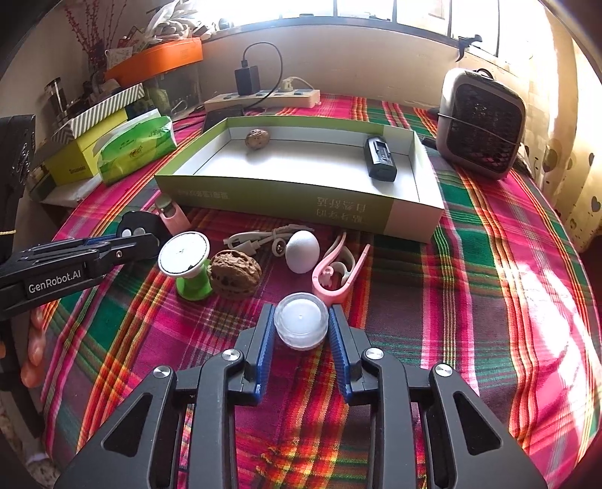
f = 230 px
The pink clip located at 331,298, as compared with the walnut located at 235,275, is found further to the right in the image.
toward the walnut, the camera-relative depth direction for the green-walled white box located at 310,173: closer
toward the green-walled white box located at 310,173, the camera-relative depth direction for the white egg: farther
the pink clip is the destination; in depth from the camera, the green-walled white box located at 310,173 goes closer
Considering only the image's vertical axis, the way the pink clip lies from the green-walled white box located at 310,173 is down.
